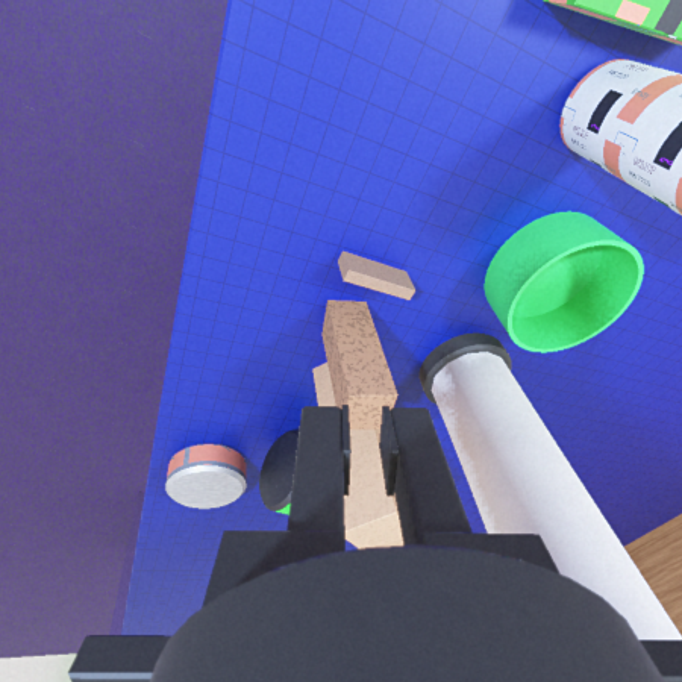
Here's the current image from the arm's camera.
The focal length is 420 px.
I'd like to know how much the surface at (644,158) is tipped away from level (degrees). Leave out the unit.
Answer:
90
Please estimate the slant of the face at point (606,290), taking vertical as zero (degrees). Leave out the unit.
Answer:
1
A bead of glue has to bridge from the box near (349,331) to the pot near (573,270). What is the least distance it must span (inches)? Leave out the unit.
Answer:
4.1
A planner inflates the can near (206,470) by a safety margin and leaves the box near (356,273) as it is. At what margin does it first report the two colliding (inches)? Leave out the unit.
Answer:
9.8
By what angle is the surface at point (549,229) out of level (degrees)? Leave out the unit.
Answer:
88
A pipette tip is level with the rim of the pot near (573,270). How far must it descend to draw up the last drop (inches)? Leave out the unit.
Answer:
1.7
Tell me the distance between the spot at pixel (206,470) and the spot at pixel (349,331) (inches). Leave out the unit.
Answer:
8.9
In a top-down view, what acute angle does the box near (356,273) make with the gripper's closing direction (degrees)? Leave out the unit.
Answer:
22
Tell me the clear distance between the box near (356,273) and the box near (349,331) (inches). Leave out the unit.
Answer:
1.1
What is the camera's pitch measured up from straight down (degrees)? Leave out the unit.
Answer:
42
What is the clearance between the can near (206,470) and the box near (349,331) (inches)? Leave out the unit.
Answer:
7.2
